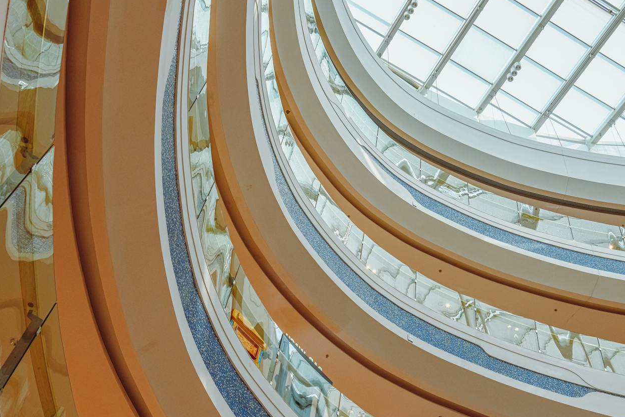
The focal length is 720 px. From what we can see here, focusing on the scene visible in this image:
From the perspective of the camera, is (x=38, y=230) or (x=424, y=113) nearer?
(x=38, y=230)

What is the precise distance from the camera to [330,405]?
8183 mm

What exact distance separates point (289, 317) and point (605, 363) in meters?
5.32

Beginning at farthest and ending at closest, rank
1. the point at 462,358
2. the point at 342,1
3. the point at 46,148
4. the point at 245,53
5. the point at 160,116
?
the point at 342,1, the point at 462,358, the point at 245,53, the point at 160,116, the point at 46,148

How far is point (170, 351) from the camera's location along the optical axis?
509 centimetres

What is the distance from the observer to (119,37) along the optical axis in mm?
4102

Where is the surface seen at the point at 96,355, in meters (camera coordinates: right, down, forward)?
(-1.45, 0.98, 4.84)

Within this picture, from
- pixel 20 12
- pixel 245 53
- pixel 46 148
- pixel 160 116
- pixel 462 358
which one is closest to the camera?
pixel 20 12

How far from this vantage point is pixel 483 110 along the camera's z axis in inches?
614

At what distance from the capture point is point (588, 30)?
48.0 feet

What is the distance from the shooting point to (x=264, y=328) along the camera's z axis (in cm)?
765

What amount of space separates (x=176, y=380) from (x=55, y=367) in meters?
2.11

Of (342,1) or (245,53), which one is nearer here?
(245,53)

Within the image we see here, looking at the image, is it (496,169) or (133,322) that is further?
(496,169)

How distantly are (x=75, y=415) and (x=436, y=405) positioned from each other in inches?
277

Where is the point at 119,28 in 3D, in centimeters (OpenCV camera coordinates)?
(-107, -99, 407)

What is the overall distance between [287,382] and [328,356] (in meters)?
1.87

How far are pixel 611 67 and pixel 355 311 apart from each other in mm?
9144

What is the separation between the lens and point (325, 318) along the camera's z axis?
355 inches

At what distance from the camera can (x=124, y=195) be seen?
4482mm

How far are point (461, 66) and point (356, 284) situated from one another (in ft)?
24.5

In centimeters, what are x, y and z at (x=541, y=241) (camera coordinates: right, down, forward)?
(386, 56, 1210)

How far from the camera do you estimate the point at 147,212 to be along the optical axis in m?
4.55
